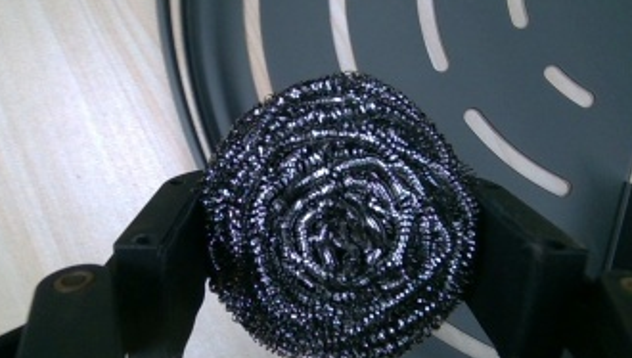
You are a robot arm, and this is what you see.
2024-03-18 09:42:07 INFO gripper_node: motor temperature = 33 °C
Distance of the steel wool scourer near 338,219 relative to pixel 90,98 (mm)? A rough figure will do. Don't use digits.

One hundred seventy-one millimetres

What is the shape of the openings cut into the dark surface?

Elongated slots with rounded ends

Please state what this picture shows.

The picture shows a coiled metal scourer between two black gripper fingers, above a dark slotted object and a pale wood-grained surface.

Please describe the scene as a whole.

A shiny metal scourer made of coiled strands is positioned between two black gripper fingers in the lower part of the view. Behind it is a dark grey object with a curved rim and several slots. A pale surface with a wood-like grain is visible on the left and through the slots.

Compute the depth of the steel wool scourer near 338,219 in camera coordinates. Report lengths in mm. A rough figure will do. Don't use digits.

Sixty-nine millimetres

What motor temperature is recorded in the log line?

33 °C

